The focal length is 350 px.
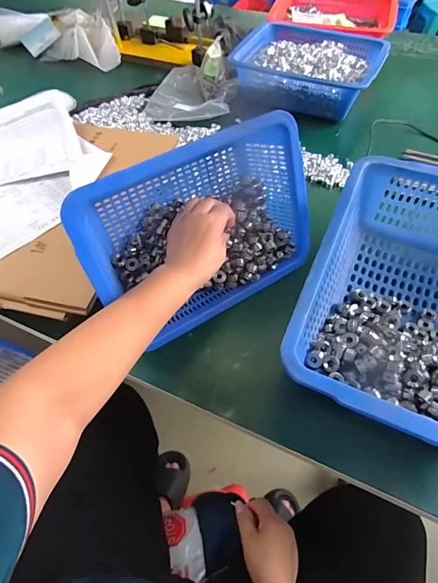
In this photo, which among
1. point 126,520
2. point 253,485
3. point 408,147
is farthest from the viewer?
point 253,485

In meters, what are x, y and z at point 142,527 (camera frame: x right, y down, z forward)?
(-0.131, 0.406, 0.600)

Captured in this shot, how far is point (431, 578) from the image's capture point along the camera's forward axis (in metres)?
1.096

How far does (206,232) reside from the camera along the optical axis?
0.435m

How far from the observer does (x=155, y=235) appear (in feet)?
1.646

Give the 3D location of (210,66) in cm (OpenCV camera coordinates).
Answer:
(-2.1, -51.5, 80.1)

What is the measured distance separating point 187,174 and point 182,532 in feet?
1.858

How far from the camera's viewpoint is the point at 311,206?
0.687 metres

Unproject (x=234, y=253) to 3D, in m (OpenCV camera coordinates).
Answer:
(0.023, -0.057, 0.529)

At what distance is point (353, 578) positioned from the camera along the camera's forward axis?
48.1cm

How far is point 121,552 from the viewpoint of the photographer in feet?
1.888

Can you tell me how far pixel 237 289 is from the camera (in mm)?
519

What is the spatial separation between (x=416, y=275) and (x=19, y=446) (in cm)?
53.9

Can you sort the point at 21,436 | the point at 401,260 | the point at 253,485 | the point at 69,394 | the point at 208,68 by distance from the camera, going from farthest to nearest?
the point at 253,485
the point at 208,68
the point at 401,260
the point at 69,394
the point at 21,436

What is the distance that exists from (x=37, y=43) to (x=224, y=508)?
126.4 centimetres

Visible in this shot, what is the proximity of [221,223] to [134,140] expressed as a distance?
14.78 inches

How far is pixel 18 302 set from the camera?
46.5 centimetres

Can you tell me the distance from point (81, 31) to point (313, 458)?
1.115 m

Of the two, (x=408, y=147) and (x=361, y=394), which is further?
(x=408, y=147)

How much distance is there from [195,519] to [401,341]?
448mm

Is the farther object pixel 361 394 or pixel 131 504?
pixel 131 504

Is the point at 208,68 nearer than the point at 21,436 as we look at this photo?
No

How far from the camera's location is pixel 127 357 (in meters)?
0.366
